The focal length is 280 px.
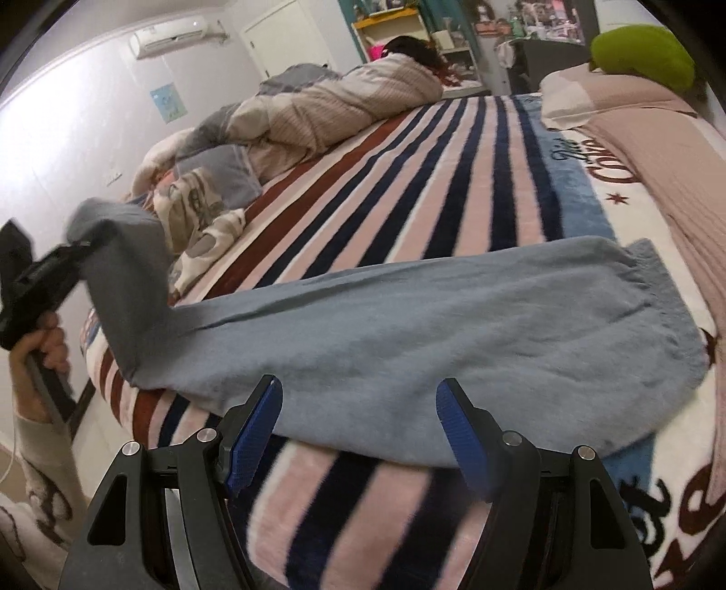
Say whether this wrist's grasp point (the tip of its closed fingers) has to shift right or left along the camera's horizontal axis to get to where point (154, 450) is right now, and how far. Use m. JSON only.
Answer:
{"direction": "left", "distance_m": 0.065}

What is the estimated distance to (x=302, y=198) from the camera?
0.534m

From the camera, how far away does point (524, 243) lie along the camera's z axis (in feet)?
0.807

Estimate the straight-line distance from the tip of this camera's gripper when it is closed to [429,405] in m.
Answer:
0.057

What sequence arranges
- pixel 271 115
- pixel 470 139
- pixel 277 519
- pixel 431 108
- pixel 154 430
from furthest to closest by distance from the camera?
pixel 431 108, pixel 271 115, pixel 470 139, pixel 154 430, pixel 277 519

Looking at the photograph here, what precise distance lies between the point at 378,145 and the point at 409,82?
432 millimetres

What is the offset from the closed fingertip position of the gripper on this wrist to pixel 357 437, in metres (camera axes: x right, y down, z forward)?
(-0.001, 0.044, 0.035)

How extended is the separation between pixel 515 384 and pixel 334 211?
38.1 cm

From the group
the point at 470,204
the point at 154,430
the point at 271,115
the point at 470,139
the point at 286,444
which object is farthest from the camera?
the point at 271,115

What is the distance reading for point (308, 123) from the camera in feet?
2.134

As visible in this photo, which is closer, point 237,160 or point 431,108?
point 237,160

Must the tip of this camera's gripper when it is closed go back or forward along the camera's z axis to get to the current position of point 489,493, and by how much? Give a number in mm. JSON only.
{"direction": "back", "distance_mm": 74}

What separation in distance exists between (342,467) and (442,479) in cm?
6.6

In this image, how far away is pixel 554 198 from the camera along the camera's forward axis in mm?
276

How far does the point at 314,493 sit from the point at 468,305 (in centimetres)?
17.2

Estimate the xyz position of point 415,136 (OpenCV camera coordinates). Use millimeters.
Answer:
(154, -450, 620)

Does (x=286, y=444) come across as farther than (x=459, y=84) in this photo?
No

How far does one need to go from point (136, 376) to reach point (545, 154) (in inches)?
29.37

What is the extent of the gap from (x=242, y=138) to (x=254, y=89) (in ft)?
9.484

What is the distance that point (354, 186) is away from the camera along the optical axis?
0.488 metres

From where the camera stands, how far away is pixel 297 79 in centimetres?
69.4

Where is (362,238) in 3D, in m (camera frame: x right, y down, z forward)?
(0.007, -0.090, 0.348)

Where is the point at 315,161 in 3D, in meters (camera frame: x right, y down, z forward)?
(-0.115, -0.414, 0.704)

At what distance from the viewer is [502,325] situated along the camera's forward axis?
17.1 centimetres

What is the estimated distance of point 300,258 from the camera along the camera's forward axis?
365mm

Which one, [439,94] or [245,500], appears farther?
[439,94]

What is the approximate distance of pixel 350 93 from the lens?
0.705 m
